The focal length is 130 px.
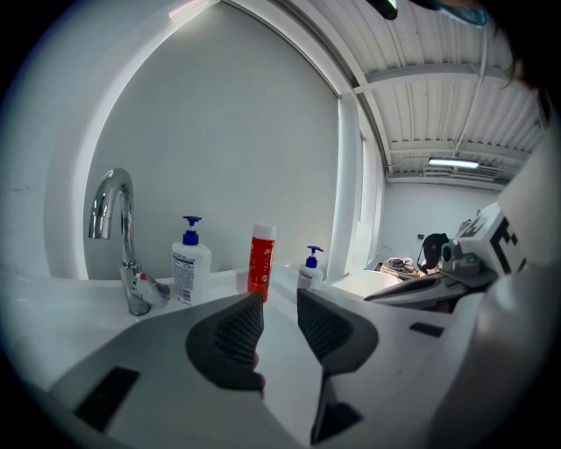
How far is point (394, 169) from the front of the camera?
266.7 cm

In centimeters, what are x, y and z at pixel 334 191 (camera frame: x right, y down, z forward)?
(47.4, -29.5, 110.3)

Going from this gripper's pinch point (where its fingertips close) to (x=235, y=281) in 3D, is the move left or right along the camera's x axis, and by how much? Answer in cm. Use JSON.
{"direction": "left", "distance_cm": 14.9}

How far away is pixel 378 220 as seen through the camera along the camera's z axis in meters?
2.410

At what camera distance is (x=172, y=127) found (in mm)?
290

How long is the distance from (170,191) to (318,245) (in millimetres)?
963

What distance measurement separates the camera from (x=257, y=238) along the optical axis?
0.309 m

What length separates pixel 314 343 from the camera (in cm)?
7.2

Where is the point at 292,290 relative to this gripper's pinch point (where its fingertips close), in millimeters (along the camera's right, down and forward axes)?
(29, 159, 289)

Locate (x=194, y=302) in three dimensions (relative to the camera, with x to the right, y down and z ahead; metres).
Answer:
(-0.173, 0.157, 0.214)

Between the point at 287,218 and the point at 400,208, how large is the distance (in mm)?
3727

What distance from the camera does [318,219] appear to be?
3.108 feet

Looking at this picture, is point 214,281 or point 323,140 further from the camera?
point 323,140

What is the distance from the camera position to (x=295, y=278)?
19.06 inches

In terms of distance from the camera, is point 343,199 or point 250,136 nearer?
point 250,136

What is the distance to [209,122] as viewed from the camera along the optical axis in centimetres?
36.6

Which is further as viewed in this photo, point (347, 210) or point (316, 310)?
point (347, 210)

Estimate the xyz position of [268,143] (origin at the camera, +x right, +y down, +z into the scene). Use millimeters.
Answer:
(-56, -381, 559)

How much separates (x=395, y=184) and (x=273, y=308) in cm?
418.0

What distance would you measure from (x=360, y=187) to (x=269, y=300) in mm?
1276

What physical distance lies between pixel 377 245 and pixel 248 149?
130.42 inches

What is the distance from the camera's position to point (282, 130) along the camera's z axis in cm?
60.7

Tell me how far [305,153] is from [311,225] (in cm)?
47.0

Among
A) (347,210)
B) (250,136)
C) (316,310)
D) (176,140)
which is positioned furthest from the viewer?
(347,210)

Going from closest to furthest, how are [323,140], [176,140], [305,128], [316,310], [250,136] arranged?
[316,310] < [176,140] < [250,136] < [305,128] < [323,140]

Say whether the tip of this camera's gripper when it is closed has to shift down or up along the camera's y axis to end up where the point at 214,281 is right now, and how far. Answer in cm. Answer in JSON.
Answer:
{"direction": "down", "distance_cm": 10.8}

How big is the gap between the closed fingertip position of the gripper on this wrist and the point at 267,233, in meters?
0.205
